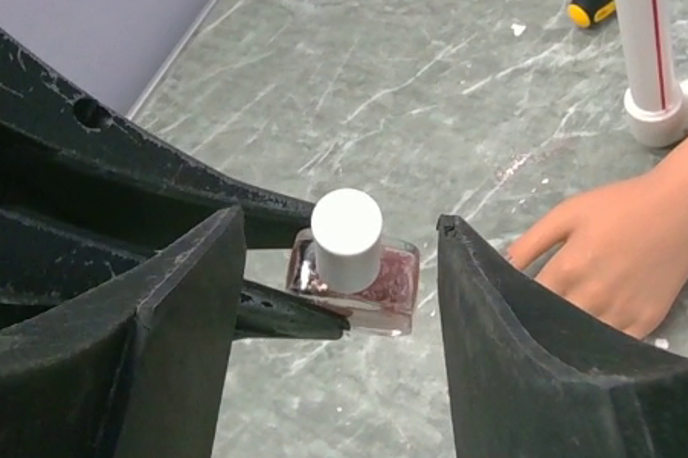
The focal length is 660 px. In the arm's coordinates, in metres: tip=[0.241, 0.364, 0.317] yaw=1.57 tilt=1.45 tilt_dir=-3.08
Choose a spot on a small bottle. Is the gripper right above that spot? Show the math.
Small bottle: at (353, 269)
Where the gripper would land: (392, 272)
Error right in the image ≈ 0.001 m
Error up in the image ≈ -0.008 m
Image right, in the arm's axes = (cos(yaw), sin(yaw)) = (cos(1.57), sin(1.57)) = (0.001, 1.000)
Image up, in the arm's axes = (-sin(yaw), cos(yaw)) = (-1.000, 0.001)
Move = error right × image right + error up × image up = 0.001 × (0.001, 1.000) + (-0.008) × (-1.000, 0.001) = (0.008, 0.001) m
Goal = tip + move = (0.241, 0.364) + (0.008, 0.001) = (0.249, 0.365) m
Distance to move = √(0.008² + 0.001²) = 0.008 m
Lined up (within 0.02 m)? 0.008 < 0.02, so yes
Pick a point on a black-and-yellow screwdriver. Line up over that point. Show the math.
Black-and-yellow screwdriver: at (591, 8)
Where the gripper would land: (392, 272)
Error right in the image ≈ 0.060 m
Error up in the image ≈ 0.278 m
Image right, in the arm's axes = (cos(yaw), sin(yaw)) = (cos(1.57), sin(1.57)) = (0.001, 1.000)
Image up, in the arm's axes = (-sin(yaw), cos(yaw)) = (-1.000, 0.001)
Move = error right × image right + error up × image up = 0.060 × (0.001, 1.000) + 0.278 × (-1.000, 0.001) = (-0.278, 0.060) m
Goal = tip + move = (0.241, 0.364) + (-0.278, 0.060) = (-0.037, 0.424) m
Distance to move = √((-0.278)² + 0.060²) = 0.284 m
Lined up before the move (within 0.02 m)? 0.284 ≥ 0.02, so no
